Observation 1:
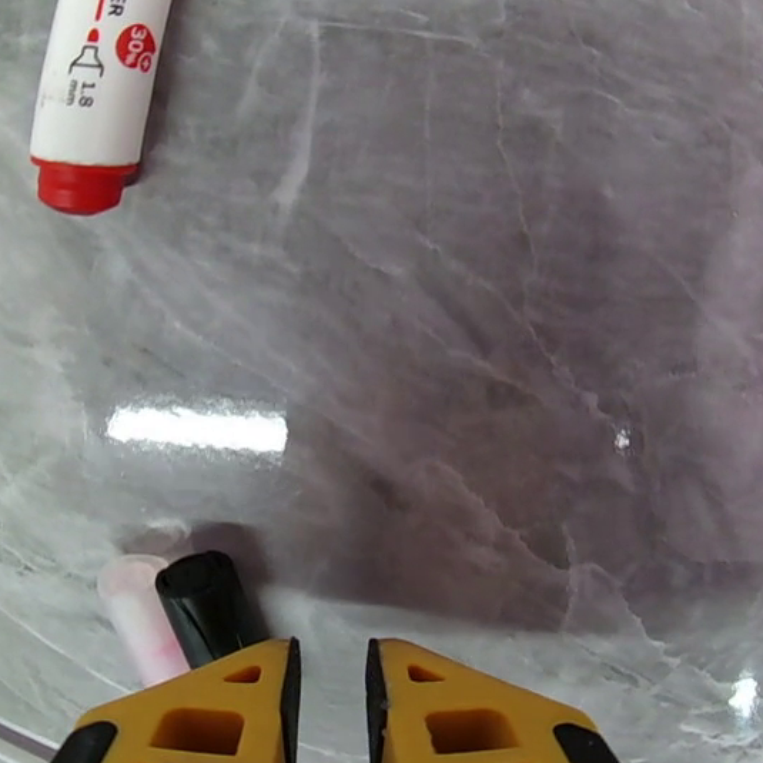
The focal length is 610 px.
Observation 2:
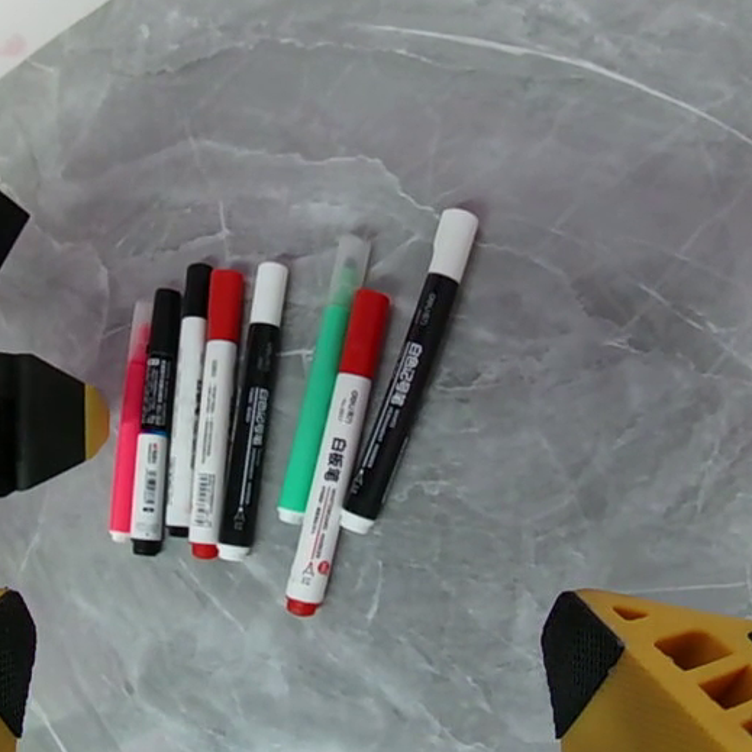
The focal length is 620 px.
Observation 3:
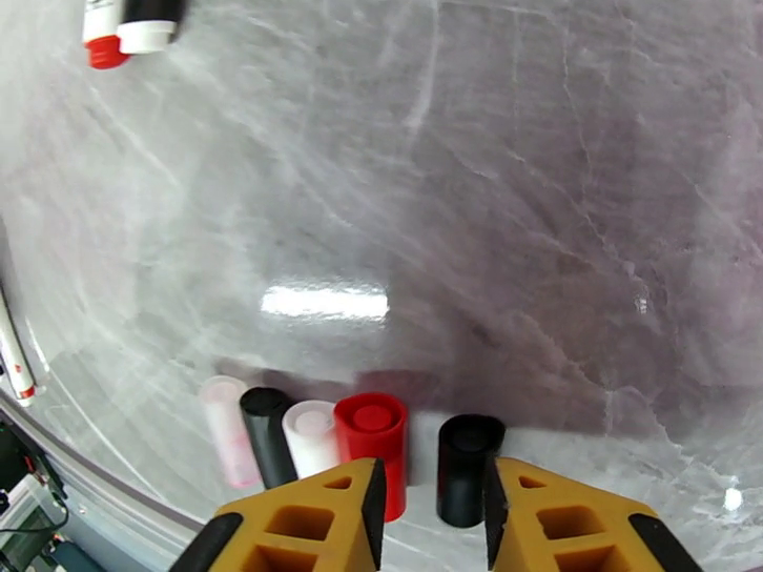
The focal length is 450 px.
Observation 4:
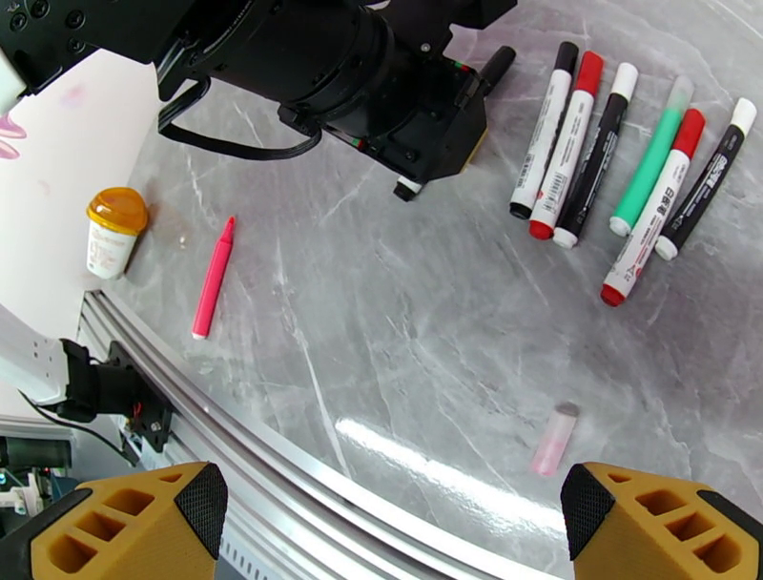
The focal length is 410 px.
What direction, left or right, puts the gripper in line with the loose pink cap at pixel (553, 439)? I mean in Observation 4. The answer is right.
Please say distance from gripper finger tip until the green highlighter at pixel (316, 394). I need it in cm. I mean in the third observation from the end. Around 18.3 cm, I'd say.
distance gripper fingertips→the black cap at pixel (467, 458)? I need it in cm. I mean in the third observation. approx 0.7 cm
